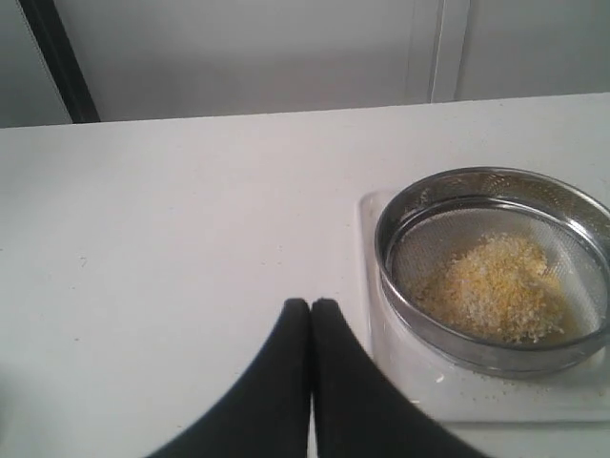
<question>Roughly how far is the surface at (568, 170) from the surface at (409, 34) in the actual scene, in inches?</question>
<answer>My estimate is 20.4 in.</answer>
<question>How much distance separates the camera from the surface at (282, 45), in inches?</question>
<answer>Roughly 38.2 in from the viewpoint.</answer>
<question>If I'm looking through this camera, how far away is the surface at (409, 34), in inches?</question>
<answer>The depth is 37.9 in.</answer>
<question>Estimate the true distance between the surface at (539, 272) and the surface at (335, 201). [inches]</question>
<answer>My estimate is 8.6 in.</answer>
<question>What is the depth value of the surface at (424, 338), in inches?</question>
<answer>Around 14.8 in.</answer>
